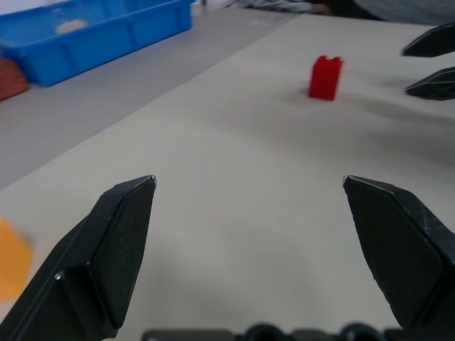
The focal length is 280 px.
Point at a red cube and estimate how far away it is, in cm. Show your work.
Pixel: (324, 77)
Edges: (321, 100), (328, 57)
Apparent size = sqrt((328 - 321)**2 + (100 - 57)**2) = 44 px
True size ~ 4.7 cm
Depth = focal length * true size / apparent size = 280 * 4.7 / 44 = 29.9 cm
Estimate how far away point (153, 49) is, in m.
0.508
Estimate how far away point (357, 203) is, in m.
0.093
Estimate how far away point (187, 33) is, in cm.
57.6
